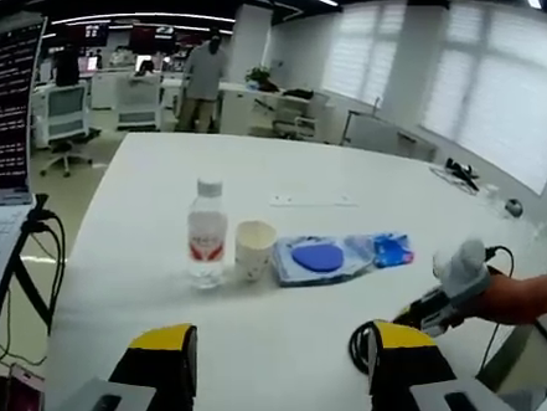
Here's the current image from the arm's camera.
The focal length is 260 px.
| point 329,88 → point 370,73 length (cm) | 102 |
| distance from camera to point 339,47 (cm) | 399 |
| more distant: point 329,88 or point 502,291 | point 329,88 |
| depth order point 93,165 vs point 370,73 - farther | point 370,73 |
